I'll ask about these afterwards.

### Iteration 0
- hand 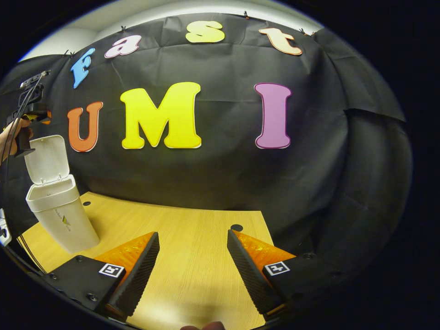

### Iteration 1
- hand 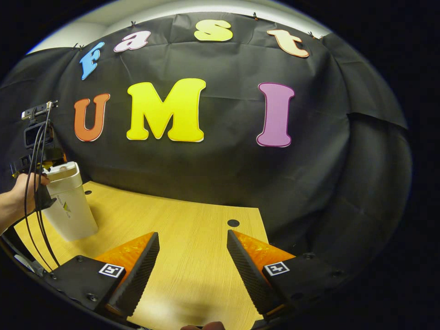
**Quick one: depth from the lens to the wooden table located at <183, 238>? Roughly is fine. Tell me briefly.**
Close to 457 millimeters.

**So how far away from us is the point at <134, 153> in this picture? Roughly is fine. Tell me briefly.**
578 millimeters from the camera.

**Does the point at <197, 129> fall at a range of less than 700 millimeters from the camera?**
yep

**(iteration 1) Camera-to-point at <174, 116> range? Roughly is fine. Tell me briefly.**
Roughly 525 millimeters from the viewpoint.

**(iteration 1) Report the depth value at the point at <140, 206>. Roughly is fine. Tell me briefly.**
That's 593 millimeters.

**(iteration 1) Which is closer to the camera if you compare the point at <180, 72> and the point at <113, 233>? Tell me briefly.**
The point at <113, 233> is in front.

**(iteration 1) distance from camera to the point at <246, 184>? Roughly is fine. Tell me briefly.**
I'd say 625 millimeters.

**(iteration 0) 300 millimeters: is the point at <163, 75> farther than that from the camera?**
yep

